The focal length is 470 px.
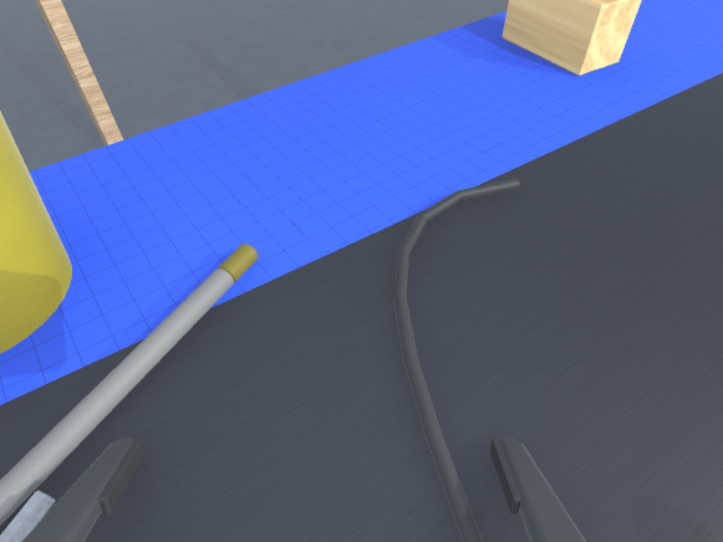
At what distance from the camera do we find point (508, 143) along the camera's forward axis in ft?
0.697

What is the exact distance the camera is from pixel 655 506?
10.7cm

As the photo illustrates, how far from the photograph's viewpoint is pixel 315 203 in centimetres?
18.7

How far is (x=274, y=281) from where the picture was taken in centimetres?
15.8

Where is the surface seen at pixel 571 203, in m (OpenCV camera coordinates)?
(0.081, -0.026, 0.182)

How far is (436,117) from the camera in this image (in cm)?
22.9

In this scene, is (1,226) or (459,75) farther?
(459,75)

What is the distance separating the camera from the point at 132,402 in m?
0.129

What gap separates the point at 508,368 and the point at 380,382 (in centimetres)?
3.7

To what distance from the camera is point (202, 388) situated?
0.131 m

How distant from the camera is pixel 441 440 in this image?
115mm

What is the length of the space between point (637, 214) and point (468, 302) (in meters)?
0.081

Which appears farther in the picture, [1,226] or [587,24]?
[587,24]

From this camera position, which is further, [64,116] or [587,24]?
[64,116]

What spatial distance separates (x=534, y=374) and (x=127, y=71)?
7.339ft

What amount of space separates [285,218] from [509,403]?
0.342 feet

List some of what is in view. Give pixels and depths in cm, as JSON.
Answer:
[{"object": "block", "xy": [571, 21], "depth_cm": 24.6}, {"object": "pen", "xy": [100, 402], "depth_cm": 12.2}]

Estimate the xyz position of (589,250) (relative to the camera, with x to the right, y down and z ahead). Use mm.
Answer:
(80, -7, 164)
